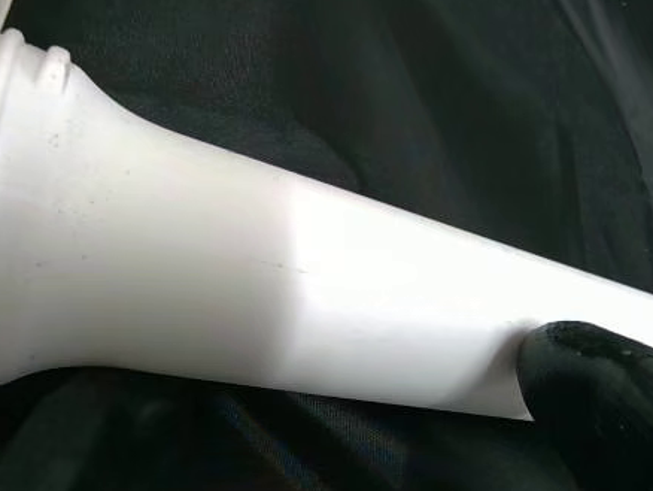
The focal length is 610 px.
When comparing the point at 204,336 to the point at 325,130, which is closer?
the point at 204,336

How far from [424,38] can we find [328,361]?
133 mm

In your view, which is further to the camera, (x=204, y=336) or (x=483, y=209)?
(x=483, y=209)

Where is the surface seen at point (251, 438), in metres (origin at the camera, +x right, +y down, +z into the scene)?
(-0.014, 0.035, 0.107)

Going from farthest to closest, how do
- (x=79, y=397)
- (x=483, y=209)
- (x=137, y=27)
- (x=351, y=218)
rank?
(x=483, y=209)
(x=137, y=27)
(x=351, y=218)
(x=79, y=397)

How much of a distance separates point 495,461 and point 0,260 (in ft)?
0.350

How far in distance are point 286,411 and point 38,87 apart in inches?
2.73

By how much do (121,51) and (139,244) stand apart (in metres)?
0.070

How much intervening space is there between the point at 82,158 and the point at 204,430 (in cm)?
5.3

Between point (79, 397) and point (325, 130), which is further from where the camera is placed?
point (325, 130)

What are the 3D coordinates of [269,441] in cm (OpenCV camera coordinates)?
(-1.0, 3.6, 10.8)

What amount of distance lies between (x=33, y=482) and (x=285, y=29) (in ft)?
0.419

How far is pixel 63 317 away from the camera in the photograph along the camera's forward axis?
7.2 cm

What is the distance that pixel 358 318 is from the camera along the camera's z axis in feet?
0.290

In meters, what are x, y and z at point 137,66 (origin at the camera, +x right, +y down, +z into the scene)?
(-0.040, -0.038, 0.128)

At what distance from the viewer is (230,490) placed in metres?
0.103

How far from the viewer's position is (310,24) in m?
0.163

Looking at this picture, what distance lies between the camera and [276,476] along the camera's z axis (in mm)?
108

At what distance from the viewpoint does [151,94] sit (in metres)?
0.127

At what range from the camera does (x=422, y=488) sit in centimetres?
12.0

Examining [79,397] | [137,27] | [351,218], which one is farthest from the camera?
[137,27]

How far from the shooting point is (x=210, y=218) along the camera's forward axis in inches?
3.11

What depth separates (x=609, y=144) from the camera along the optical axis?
0.719 ft
